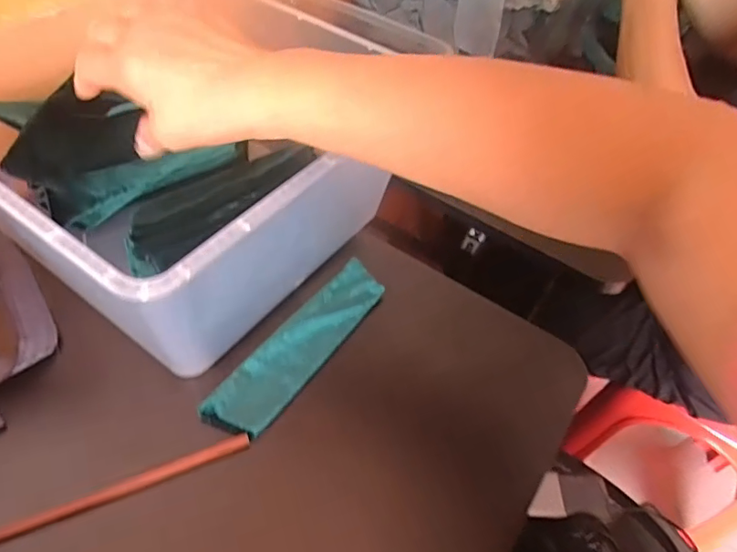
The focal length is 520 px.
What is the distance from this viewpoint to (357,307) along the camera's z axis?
419mm

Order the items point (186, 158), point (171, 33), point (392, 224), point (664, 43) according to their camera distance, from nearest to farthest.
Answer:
point (171, 33) → point (186, 158) → point (664, 43) → point (392, 224)

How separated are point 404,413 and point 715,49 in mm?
718

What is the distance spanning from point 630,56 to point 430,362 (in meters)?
0.393

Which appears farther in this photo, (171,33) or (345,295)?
(345,295)

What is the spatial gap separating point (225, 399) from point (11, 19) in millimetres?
339

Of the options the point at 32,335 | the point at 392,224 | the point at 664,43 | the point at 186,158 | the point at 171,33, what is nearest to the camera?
the point at 171,33

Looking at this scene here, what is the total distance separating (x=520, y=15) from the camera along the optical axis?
60.2 centimetres

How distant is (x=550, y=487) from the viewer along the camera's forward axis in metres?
0.603

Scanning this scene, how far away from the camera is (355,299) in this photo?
0.425 meters

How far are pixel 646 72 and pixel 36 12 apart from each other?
1.867 feet

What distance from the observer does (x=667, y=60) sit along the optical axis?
1.757ft

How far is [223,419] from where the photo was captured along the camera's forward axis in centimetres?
35.4

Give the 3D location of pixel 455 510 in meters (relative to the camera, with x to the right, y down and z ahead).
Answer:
(0.065, 0.176, 0.394)

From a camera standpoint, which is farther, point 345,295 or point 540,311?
point 540,311

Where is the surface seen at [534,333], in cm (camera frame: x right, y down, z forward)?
(13.4, 4.7, 42.7)

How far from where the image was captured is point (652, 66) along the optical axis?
544mm

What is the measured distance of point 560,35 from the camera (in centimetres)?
70.5

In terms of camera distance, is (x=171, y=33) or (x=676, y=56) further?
(x=676, y=56)

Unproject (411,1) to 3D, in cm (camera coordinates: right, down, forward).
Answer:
(5.2, -33.3, 63.4)

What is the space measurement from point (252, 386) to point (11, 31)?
33.3 centimetres

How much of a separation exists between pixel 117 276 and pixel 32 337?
16.3 cm

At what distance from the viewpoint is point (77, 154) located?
435mm
